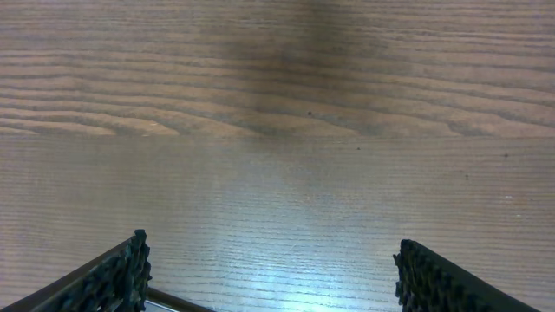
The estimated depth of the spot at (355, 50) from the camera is 0.250m.
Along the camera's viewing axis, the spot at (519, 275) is 0.236m out.
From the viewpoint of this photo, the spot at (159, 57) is 0.257m away.
